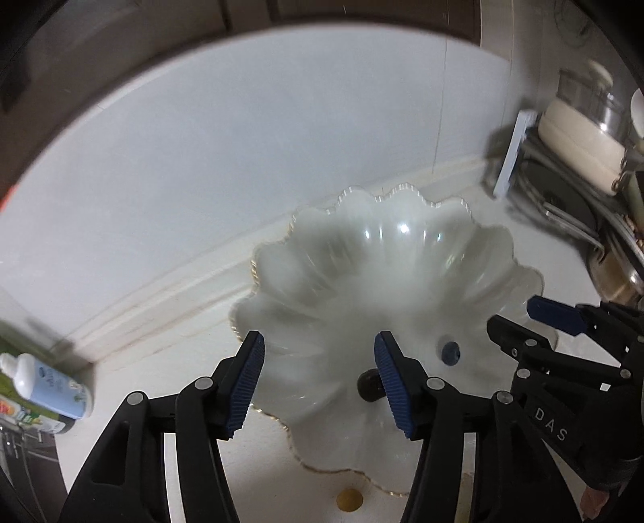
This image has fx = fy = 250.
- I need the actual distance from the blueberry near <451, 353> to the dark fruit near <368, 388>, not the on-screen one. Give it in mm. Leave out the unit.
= 82
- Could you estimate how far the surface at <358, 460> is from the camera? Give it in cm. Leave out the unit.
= 12.9
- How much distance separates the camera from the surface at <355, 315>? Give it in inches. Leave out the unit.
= 9.5
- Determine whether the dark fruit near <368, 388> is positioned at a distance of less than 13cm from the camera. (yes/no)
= No.
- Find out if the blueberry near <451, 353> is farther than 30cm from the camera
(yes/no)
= No.
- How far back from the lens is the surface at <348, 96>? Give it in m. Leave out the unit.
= 0.182
